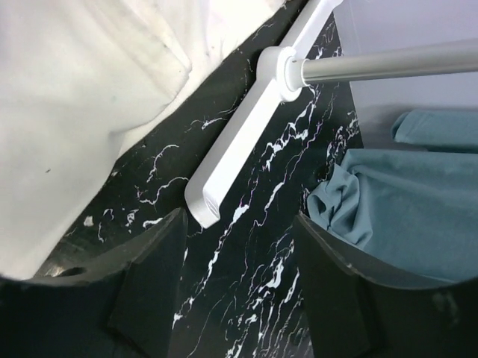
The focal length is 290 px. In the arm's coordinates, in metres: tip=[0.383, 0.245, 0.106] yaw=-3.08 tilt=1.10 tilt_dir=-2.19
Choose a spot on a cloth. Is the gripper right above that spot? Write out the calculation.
Cloth: pixel (404, 205)
Spot straight below the gripper: (132, 201)
Error right in the picture ~ 0.411 m
Error up in the picture ~ -0.053 m
Picture right, in the arm's axes = (cos(yaw), sin(yaw)) = (cos(-3.08), sin(-3.08)) = (-0.998, -0.062)
Picture up, in the arm's axes = (-sin(yaw), cos(yaw)) = (0.062, -0.998)
Move = error right * picture right + error up * picture up = 0.411 * (-0.998, -0.062) + (-0.053) * (0.062, -0.998) = (-0.413, 0.027) m
Goal = tip + move = (0.383, 0.245) + (-0.413, 0.027) = (-0.030, 0.272) m
Distance to move = sqrt((-0.413)**2 + 0.027**2) = 0.414 m
Lined up (within 0.02 m)? 0.414 >= 0.02, so no
